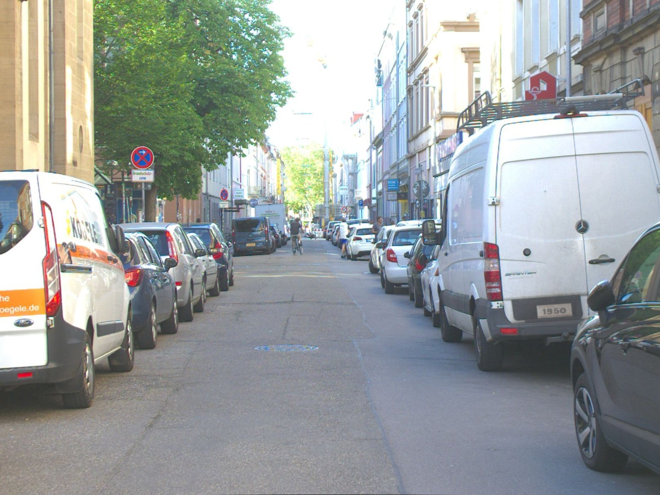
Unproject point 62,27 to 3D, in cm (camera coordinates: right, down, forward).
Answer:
(-693, -566, 3662)

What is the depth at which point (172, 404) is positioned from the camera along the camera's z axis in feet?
38.9

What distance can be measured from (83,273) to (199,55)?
4253 centimetres

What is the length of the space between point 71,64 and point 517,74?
41.8ft

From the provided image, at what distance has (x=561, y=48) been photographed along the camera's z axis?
3318 cm

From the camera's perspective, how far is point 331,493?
8.04 m

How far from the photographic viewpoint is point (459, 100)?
5852 centimetres

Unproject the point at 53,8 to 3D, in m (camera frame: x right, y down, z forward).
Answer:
(-7.04, -6.04, 35.89)

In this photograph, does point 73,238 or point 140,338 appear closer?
point 73,238

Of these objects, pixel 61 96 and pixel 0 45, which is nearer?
pixel 0 45

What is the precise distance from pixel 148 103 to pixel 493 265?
2909 centimetres

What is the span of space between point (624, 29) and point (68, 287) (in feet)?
56.9

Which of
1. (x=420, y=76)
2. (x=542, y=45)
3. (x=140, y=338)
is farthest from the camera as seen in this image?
(x=420, y=76)

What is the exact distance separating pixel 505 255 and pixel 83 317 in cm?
464

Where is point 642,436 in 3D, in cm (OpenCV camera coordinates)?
(168, 101, 762)

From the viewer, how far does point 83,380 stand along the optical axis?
1123 cm

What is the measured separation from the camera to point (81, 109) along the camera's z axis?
36965 mm

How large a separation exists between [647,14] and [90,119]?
60.8ft

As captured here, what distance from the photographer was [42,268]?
10.8 meters

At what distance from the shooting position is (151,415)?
1126 centimetres

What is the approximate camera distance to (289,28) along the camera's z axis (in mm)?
55733

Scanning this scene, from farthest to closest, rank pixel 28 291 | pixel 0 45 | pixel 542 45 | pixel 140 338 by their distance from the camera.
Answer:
pixel 542 45 > pixel 0 45 > pixel 140 338 > pixel 28 291

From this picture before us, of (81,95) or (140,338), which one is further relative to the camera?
(81,95)
